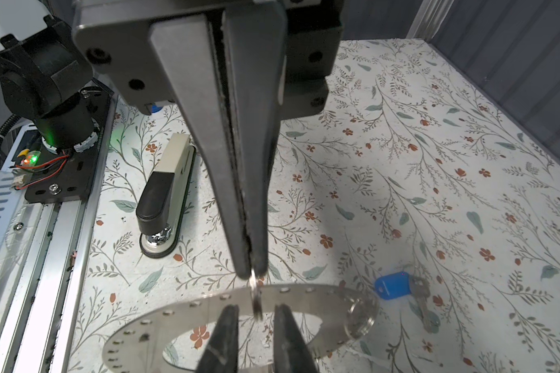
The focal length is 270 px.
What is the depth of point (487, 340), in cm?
27.7
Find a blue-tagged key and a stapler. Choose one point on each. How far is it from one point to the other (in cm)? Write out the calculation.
Blue-tagged key: pixel (391, 286), depth ≈ 29.8 cm
Stapler: pixel (163, 197), depth ≈ 28.3 cm
Offset in the image plane ≈ 26.3 cm
Depth offset = 29.8 - 28.3 = 1.5 cm
Distance = sqrt(offset in the image plane^2 + depth offset^2) = sqrt(26.3^2 + 1.5^2) = 26.3 cm
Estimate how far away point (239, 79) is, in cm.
8.7
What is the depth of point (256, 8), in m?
0.09
